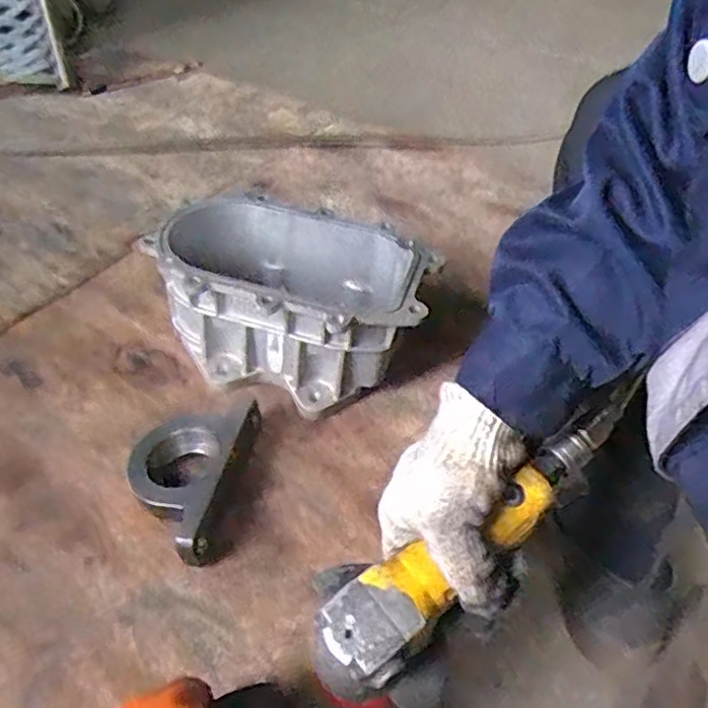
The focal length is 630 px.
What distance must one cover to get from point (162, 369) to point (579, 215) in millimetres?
443

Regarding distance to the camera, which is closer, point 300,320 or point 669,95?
point 669,95

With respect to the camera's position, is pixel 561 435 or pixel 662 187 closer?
pixel 662 187

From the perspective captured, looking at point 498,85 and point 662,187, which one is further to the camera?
point 498,85

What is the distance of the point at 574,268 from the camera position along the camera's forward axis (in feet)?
1.180

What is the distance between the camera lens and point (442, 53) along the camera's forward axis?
1631 mm

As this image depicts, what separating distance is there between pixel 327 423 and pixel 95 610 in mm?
251

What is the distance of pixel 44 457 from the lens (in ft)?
1.829

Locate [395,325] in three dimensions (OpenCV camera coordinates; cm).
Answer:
(3.5, -2.5, 55.3)

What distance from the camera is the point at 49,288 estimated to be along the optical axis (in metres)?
0.733

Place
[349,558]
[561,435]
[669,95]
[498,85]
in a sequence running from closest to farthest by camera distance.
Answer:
[669,95]
[561,435]
[349,558]
[498,85]

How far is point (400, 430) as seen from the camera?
617 mm

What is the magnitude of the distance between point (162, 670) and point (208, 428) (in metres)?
0.192

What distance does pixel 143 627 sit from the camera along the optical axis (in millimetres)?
464

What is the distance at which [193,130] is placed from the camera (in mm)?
1023

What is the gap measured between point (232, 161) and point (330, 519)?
2.025 ft

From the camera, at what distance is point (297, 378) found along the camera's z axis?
23.93 inches

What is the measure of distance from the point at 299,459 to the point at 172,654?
191 mm

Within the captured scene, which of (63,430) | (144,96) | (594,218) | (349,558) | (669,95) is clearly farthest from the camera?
(144,96)

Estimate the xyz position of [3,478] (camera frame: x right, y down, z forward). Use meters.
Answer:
(-0.301, 0.107, 0.538)

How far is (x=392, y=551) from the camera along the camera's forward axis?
394 mm

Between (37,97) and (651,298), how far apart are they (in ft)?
3.667

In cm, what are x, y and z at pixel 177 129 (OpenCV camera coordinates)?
(-29.0, -36.8, 102.0)
